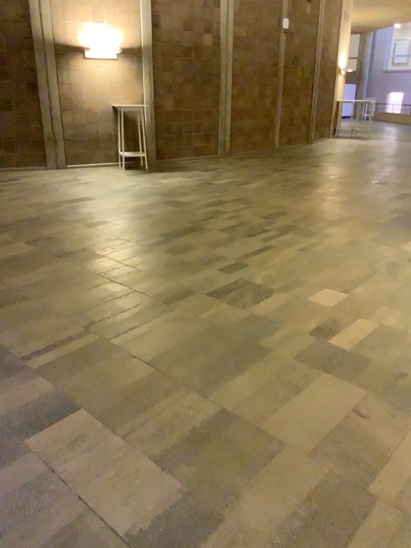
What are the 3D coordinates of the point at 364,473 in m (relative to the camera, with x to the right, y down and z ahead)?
(0.63, 0.82, 1.81)

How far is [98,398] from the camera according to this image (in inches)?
88.4

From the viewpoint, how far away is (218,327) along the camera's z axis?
2.94 m

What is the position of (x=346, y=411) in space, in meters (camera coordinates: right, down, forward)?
(0.67, 0.68, 2.16)

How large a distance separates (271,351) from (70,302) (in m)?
1.51

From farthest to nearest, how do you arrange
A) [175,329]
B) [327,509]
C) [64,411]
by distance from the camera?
[175,329], [64,411], [327,509]

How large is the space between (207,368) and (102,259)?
1.95 m

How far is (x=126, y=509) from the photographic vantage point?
1.65m

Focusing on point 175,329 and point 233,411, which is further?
point 175,329

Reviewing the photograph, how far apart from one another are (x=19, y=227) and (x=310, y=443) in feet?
13.3

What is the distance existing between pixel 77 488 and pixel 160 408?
551 mm

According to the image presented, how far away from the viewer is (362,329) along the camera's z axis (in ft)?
9.53

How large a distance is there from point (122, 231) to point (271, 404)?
3146 millimetres

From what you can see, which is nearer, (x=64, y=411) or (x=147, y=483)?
(x=147, y=483)

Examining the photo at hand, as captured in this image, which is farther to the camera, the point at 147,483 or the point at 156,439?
the point at 156,439

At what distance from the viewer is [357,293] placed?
344 centimetres

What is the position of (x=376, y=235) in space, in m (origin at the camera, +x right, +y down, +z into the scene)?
(1.80, -0.34, 4.77)

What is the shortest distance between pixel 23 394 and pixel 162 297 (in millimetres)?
1294

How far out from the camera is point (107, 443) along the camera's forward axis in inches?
77.1

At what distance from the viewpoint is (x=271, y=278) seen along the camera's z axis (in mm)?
3691

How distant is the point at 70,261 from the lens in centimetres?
403

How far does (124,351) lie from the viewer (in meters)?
2.67

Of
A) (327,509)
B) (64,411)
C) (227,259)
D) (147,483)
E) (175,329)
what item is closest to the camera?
(327,509)
